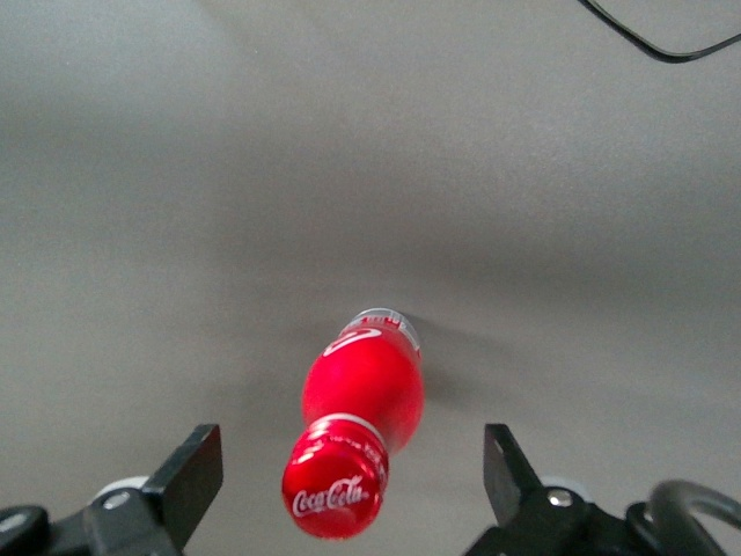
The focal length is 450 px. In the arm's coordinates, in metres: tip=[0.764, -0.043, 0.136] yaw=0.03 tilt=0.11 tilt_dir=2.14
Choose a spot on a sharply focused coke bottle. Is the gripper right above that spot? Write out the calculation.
Sharply focused coke bottle: at (364, 390)
Spot straight below the gripper: (347, 431)
Error right in the picture ≈ 0.006 m
Error up in the picture ≈ 0.015 m
Picture right, in the arm's axes = (cos(yaw), sin(yaw)) = (cos(0.03), sin(0.03)) = (1.000, 0.030)
Picture up, in the arm's axes = (-sin(yaw), cos(yaw)) = (-0.030, 1.000)
Move = error right × picture right + error up × picture up = 0.006 × (1.000, 0.030) + 0.015 × (-0.030, 1.000) = (0.006, 0.015) m
New position = tip + move = (0.764, -0.043) + (0.006, 0.015) = (0.770, -0.028) m
Length of the move = √(0.006² + 0.015²) = 0.016 m
Lined up (within 0.02 m)? 0.016 < 0.02, so yes
